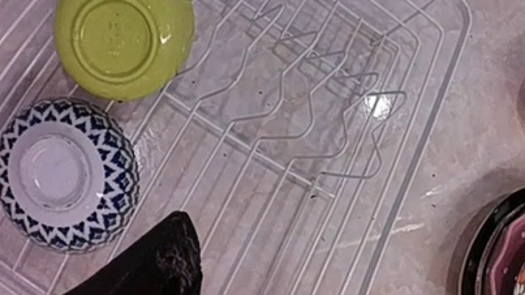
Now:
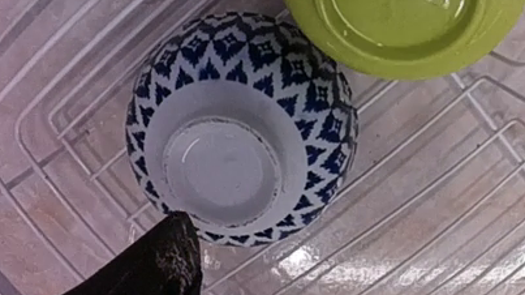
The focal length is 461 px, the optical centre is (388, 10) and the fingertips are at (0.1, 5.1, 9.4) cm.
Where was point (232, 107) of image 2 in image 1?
[51, 133]
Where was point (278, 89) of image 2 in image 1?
[74, 120]
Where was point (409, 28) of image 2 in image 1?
[125, 60]
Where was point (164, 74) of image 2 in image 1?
[11, 132]
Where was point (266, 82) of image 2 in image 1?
[66, 118]
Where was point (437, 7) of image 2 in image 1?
[135, 44]
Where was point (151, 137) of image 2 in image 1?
[12, 158]
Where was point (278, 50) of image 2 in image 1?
[69, 103]
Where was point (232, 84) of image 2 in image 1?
[48, 122]
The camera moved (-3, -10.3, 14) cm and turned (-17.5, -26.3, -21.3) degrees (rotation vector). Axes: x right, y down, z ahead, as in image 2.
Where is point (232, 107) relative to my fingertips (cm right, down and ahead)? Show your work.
Match in image 1: (51, 133)
Lens distortion: noticeable, but triangulation still works here
Corrected for the turn = (51, 133) rotated by (17.5, 26.3, 21.3) degrees = (312, -90)
Shift in y = -90 - 107 = -197 px
Pixels from centre = -90 - 10 = -100 px
Depth = (focal length * move down - pixels from centre * move ahead) / shift = (461 * (-10.3) - (-100) * 14) / (-197) = (-4748.3 - (-1400)) / (-197) = -3348.3 / (-197) = 17.0 cm
Right of the camera: about -6.1 cm
Down from the camera: about 3.8 cm
From the fingertips = (right, down, depth) - fingertips = (-6.1, 3.8, 17.0) - (0.1, 5.1, 9.4) = (-6.2, -1.3, 7.6) cm
Between the fingers? no
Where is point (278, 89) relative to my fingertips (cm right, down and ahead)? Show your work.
Match in image 1: (74, 120)
Lens distortion: noticeable, but triangulation still works here
Corrected for the turn = (74, 120) rotated by (17.5, 26.3, 21.3) degrees = (329, -94)
Shift in y = -94 - 89 = -183 px
Pixels from centre = -94 - 10 = -104 px
Depth = (focal length * move down - pixels from centre * move ahead) / shift = (461 * (-10.3) - (-104) * 14) / (-183) = (-4748.3 - (-1456)) / (-183) = -3292.3 / (-183) = 18.0 cm
Right of the camera: about -4.4 cm
Down from the camera: about 3.2 cm
From the fingertips = (right, down, depth) - fingertips = (-4.4, 3.2, 18.0) - (0.1, 5.1, 9.4) = (-4.5, -1.9, 8.6) cm
Between the fingers? no
